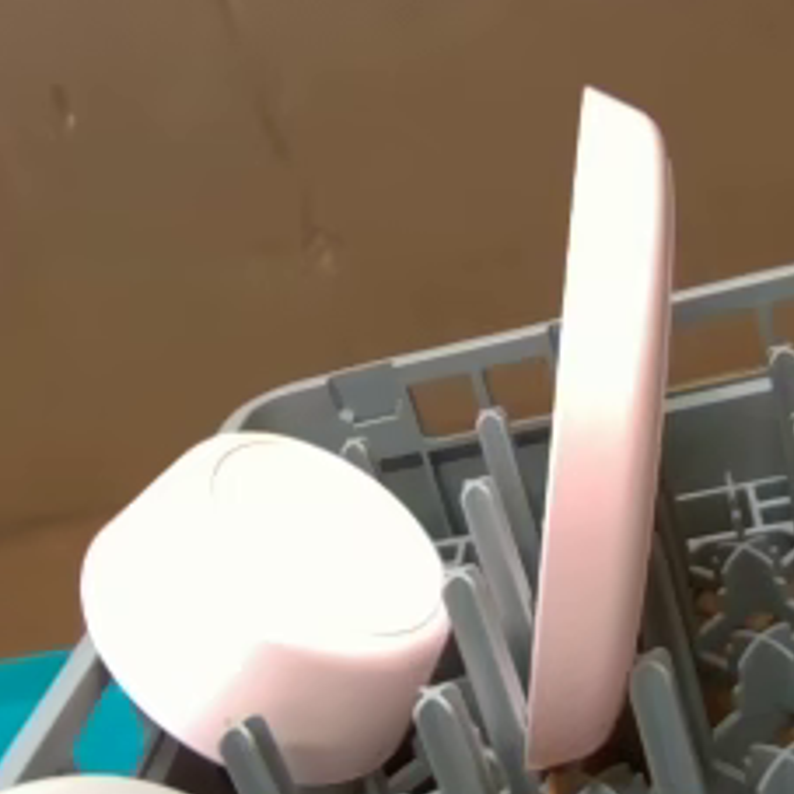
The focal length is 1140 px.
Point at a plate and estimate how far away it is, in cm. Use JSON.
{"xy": [606, 428], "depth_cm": 23.4}
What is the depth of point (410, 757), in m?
0.382
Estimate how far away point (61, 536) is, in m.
0.702
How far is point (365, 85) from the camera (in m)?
0.570
